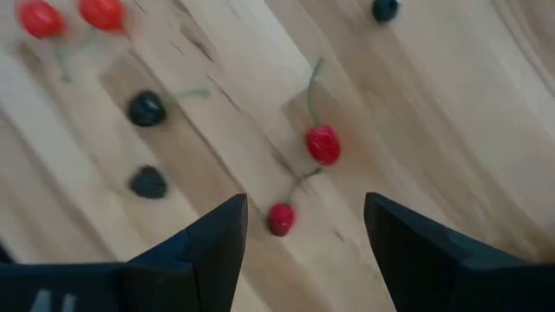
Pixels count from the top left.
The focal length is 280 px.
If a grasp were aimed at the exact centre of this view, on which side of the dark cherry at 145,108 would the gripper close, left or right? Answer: right
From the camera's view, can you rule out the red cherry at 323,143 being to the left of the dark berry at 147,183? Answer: yes
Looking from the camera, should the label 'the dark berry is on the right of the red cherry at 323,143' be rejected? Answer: yes
